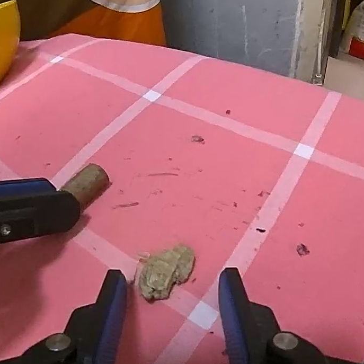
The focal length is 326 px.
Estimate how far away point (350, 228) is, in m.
0.130
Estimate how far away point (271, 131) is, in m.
0.179
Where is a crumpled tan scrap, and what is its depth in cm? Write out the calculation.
Pixel: (167, 271)
Endpoints: (135, 284), (194, 263)
Size in the image = √((194 - 135)² + (284 - 263)²) = 63 px
True size ≈ 2.5 cm
Distance from the camera = focal length · true size / size in the image = 326 · 2.5 / 63 = 12.9 cm
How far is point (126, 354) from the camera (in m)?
0.109
